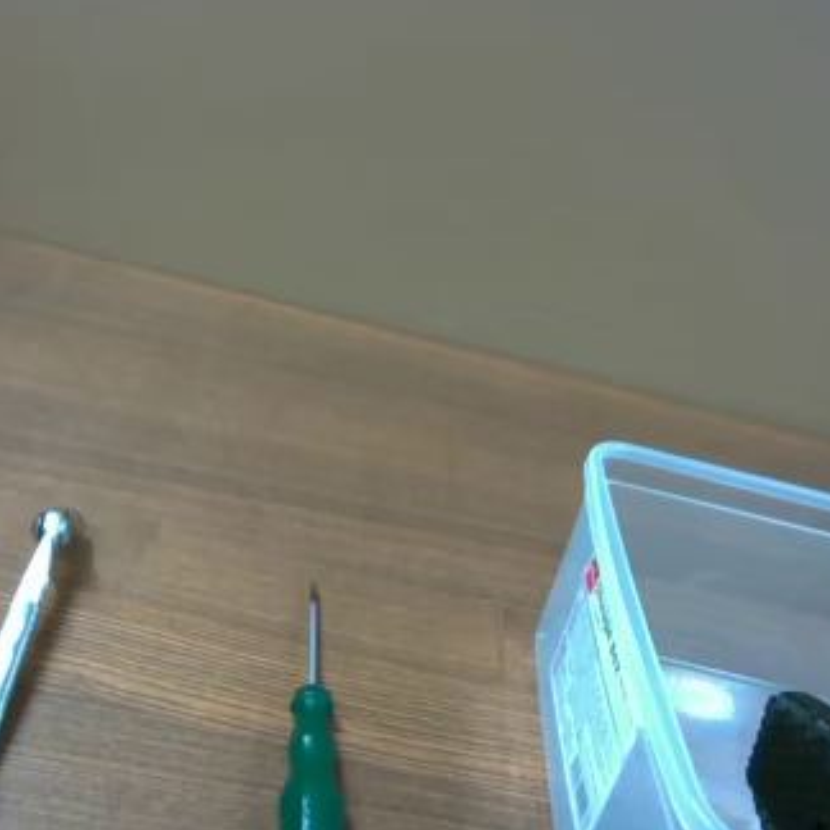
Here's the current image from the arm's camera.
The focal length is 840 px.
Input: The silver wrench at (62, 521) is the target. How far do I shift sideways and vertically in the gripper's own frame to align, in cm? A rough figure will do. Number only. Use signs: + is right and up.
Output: -12, -11
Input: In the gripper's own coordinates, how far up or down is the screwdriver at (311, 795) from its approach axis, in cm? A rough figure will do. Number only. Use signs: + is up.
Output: -14
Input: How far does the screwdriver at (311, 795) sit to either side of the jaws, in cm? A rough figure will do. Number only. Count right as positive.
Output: -2
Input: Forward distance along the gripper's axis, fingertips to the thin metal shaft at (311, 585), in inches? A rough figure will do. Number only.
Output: 9
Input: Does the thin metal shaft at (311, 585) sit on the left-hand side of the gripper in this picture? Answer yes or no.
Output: Yes.
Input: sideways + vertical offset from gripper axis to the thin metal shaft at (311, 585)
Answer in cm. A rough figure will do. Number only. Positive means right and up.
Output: -3, -15
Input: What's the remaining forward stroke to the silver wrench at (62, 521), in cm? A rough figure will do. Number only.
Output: 22
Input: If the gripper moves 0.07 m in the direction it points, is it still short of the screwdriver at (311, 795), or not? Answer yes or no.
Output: Yes.
